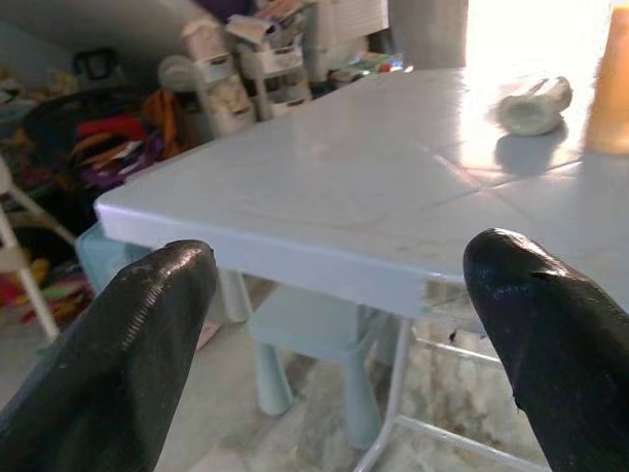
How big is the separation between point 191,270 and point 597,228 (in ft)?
0.953

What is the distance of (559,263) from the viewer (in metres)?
0.078

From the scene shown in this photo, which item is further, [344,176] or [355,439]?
[355,439]

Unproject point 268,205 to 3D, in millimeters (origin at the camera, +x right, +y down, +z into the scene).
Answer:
(-42, -28, 386)

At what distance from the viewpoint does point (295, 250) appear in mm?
315

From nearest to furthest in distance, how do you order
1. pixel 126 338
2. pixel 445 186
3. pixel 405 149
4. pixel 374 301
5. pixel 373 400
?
pixel 126 338, pixel 374 301, pixel 445 186, pixel 405 149, pixel 373 400

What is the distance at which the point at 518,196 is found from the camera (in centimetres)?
33.5

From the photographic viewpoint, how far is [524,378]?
0.251 feet

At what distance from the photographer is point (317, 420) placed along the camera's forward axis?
3.460ft

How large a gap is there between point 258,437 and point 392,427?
0.372m

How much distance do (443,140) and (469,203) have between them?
17.7 centimetres

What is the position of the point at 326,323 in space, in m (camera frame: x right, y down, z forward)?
(0.026, 0.192, 0.921)

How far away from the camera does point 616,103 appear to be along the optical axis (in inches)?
14.76

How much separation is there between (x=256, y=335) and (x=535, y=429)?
2.995 ft

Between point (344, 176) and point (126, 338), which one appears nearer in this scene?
point (126, 338)

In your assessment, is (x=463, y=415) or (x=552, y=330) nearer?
(x=552, y=330)

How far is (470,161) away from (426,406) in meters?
0.802

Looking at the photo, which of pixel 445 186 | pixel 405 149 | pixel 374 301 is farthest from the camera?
pixel 405 149

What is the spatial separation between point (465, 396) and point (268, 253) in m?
0.911

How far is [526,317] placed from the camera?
75mm

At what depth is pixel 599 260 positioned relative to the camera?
0.248 metres

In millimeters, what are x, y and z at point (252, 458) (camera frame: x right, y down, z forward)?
(-147, 525, 988)

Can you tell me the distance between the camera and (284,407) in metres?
1.069
